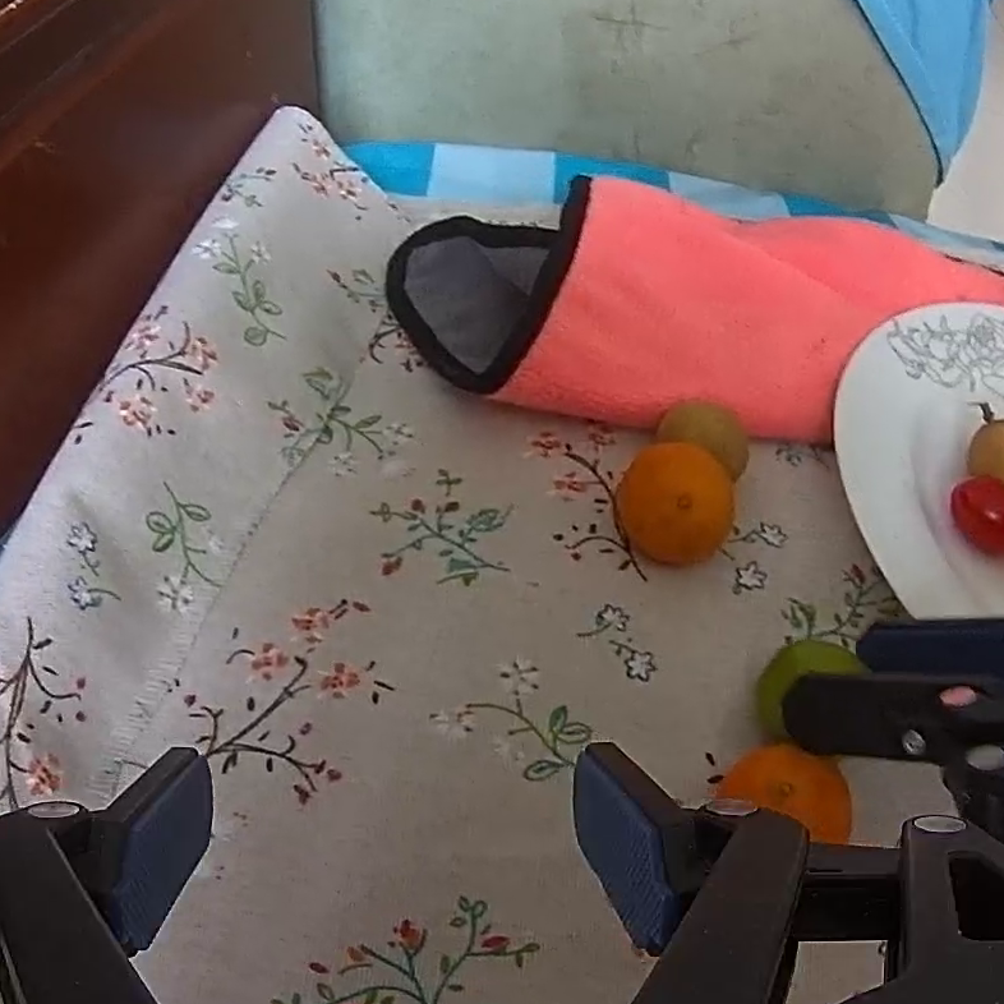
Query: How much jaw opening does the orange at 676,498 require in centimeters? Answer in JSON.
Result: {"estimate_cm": 3.4}
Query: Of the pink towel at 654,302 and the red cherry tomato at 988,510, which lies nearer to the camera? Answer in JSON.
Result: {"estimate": "red cherry tomato"}
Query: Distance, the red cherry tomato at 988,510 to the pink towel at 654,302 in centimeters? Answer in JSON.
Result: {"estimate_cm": 12.6}
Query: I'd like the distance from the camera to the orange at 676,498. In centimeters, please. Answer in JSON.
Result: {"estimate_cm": 25.1}
